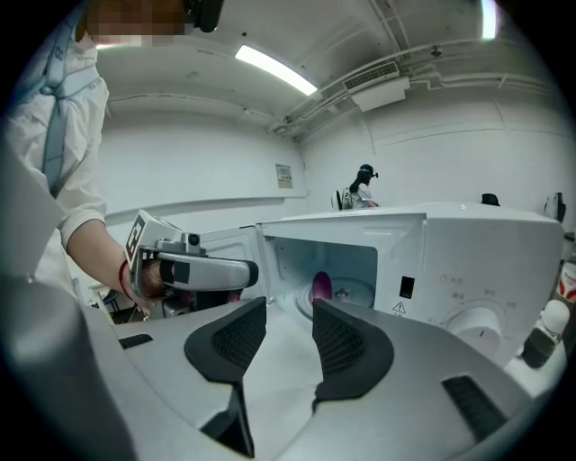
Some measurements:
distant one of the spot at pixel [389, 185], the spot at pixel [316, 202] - The spot at pixel [316, 202].
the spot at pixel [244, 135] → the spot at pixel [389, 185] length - 2.92 m.
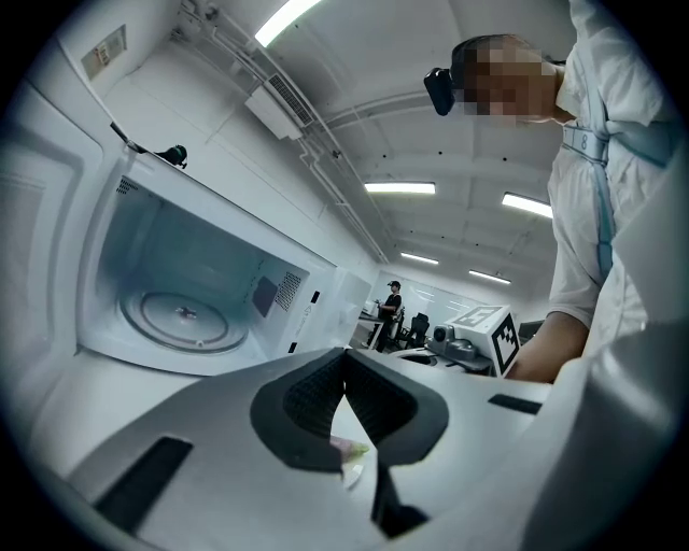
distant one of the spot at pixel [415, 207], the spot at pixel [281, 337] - The spot at pixel [415, 207].
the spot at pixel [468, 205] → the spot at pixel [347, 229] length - 3.12 m.
